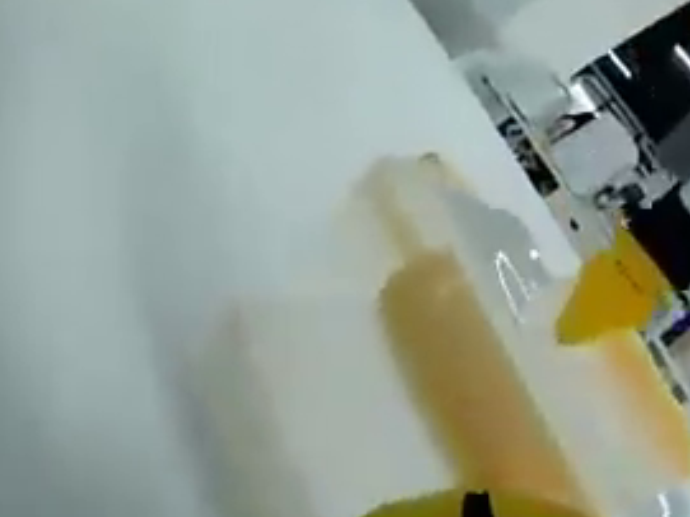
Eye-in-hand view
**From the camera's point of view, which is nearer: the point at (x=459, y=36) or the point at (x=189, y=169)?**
the point at (x=189, y=169)

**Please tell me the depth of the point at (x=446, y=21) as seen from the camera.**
1770 mm

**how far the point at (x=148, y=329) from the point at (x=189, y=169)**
80 mm

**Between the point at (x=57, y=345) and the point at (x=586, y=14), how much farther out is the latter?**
2620 mm

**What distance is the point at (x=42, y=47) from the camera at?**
167 mm

